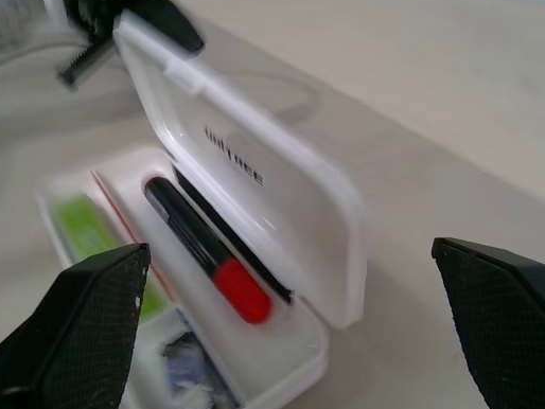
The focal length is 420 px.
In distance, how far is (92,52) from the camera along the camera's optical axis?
26.9cm

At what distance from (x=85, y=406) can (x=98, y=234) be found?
0.556ft

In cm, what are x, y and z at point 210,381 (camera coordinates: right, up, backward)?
(-2.5, -7.1, -16.3)

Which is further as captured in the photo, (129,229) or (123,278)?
(129,229)

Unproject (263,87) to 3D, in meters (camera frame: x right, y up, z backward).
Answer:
(-0.008, 0.099, -0.358)

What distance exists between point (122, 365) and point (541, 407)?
7.2 centimetres

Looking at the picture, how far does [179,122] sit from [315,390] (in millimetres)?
170

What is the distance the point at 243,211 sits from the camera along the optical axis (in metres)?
0.22

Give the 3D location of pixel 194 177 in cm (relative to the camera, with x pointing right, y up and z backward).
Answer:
(-4.7, 1.6, -24.9)

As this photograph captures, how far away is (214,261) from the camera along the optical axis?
19.7cm

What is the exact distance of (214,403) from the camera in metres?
0.16

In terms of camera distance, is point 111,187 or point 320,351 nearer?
point 320,351

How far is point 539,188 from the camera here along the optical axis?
249 millimetres

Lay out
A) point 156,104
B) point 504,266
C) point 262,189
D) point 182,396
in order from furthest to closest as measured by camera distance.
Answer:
point 156,104
point 262,189
point 182,396
point 504,266

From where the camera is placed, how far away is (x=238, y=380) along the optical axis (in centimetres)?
16.3

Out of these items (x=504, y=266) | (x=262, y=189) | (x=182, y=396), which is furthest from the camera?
(x=262, y=189)

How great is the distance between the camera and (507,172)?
26.1cm

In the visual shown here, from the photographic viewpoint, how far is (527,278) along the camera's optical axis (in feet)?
0.23

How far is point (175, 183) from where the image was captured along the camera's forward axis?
0.25 m

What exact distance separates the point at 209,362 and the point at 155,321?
3.5 centimetres

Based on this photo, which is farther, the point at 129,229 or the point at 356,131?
the point at 356,131

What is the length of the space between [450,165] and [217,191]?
147 mm

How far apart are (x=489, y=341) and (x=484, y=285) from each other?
0.034ft
